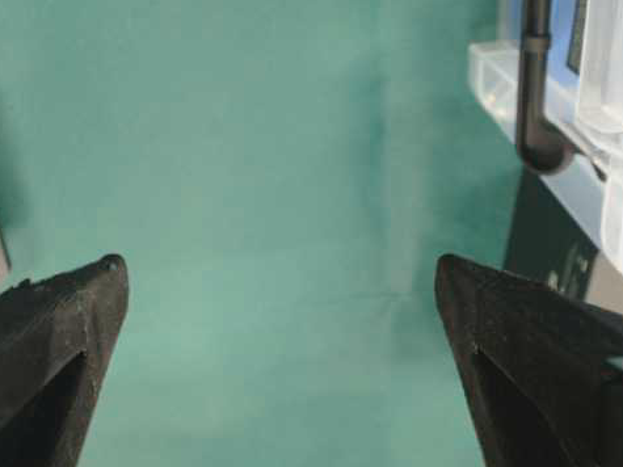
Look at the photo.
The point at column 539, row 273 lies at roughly 40.6 cm from the camera.
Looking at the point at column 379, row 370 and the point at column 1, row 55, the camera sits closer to the point at column 1, row 55.
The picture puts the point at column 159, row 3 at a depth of 35.5 cm.
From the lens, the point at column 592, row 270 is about 35.0 cm away.
